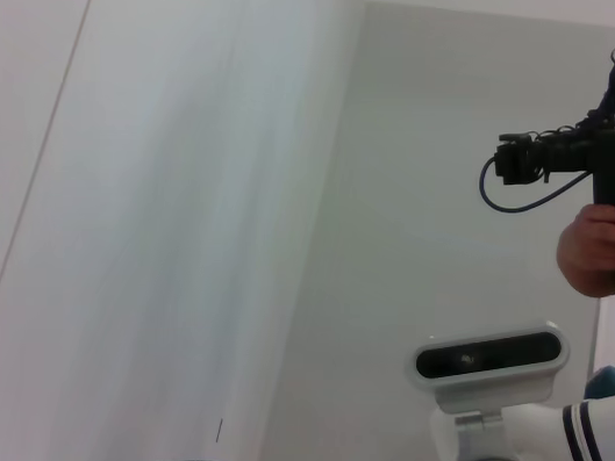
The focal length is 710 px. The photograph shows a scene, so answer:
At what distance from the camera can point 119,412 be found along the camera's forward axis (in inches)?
33.56

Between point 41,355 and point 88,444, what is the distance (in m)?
0.17

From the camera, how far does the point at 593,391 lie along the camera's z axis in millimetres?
1738

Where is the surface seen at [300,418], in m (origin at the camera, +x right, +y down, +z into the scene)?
(-0.016, 0.407, 1.542)

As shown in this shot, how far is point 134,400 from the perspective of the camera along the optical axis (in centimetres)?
88.4

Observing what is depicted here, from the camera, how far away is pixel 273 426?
1.54 m

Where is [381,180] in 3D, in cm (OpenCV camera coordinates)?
(17.5, -11.8, 166.9)

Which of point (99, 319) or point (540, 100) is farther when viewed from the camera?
point (540, 100)

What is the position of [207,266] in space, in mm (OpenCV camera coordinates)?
(-147, 53, 1036)

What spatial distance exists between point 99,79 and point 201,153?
0.28 m

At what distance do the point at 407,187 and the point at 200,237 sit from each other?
0.78m

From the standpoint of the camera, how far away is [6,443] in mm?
650

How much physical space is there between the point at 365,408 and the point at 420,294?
0.910 ft

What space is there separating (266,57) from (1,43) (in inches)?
24.96

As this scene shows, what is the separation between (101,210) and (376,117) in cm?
107.9

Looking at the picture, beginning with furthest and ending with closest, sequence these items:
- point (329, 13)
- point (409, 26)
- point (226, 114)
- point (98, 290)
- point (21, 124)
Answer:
point (409, 26), point (329, 13), point (226, 114), point (98, 290), point (21, 124)

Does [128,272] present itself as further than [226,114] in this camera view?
No

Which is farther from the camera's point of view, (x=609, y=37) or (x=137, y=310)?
(x=609, y=37)

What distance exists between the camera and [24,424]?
26.43 inches

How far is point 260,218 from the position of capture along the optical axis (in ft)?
4.08

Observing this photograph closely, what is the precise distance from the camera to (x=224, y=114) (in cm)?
101.1

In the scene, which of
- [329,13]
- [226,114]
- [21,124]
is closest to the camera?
[21,124]

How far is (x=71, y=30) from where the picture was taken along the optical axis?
0.63 meters
